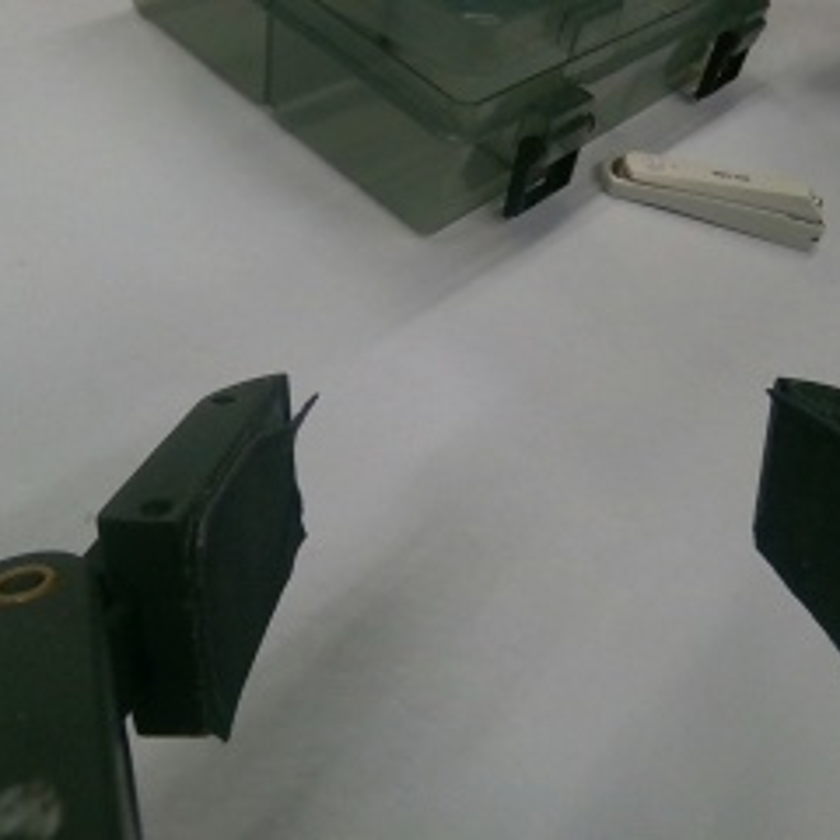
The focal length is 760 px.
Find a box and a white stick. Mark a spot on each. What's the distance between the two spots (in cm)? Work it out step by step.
Box: pixel (463, 82), depth ~ 17.3 cm
White stick: pixel (715, 190), depth ~ 23.3 cm
Gap across the image ~ 7.9 cm
Depth gap = 23.3 - 17.3 = 6.0 cm
Distance = sqrt(gap across the image**2 + depth gap**2) = sqrt(7.9**2 + 6.0**2) = 9.9 cm
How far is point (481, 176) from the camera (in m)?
0.199
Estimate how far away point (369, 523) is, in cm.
15.5
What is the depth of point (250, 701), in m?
0.130
